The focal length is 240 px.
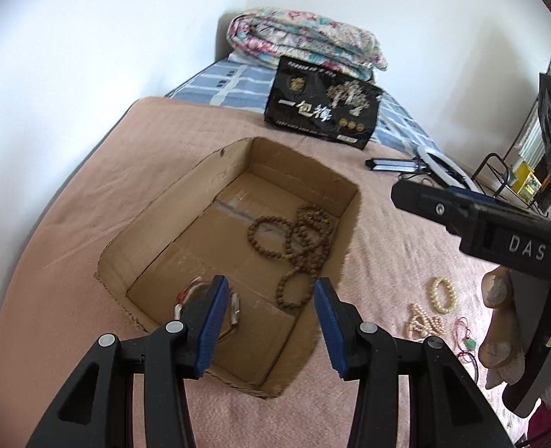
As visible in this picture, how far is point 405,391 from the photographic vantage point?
0.179 metres

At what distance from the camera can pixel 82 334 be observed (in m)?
0.149

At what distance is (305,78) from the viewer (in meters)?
0.396

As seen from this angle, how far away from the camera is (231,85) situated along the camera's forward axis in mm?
649

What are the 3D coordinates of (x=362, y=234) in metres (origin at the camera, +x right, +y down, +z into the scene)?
(0.123, 0.015, 0.317)

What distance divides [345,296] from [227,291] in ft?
0.587

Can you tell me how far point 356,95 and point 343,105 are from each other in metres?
0.040

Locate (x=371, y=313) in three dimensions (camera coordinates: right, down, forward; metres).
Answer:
(0.110, 0.102, 0.239)

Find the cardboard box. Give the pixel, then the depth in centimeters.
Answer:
[178, 195], 22.3 centimeters

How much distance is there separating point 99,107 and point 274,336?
0.455 meters

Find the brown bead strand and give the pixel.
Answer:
[300, 244]

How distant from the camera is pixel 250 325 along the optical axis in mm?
202

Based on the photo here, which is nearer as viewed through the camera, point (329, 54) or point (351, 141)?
point (351, 141)

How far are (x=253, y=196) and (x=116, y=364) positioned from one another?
266 mm

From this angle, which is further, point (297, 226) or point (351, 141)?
point (351, 141)

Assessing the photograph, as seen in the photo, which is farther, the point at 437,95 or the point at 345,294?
the point at 437,95

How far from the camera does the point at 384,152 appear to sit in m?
0.509

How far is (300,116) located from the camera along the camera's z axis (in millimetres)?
432

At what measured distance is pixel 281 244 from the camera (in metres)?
0.270

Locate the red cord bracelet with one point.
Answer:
(234, 311)
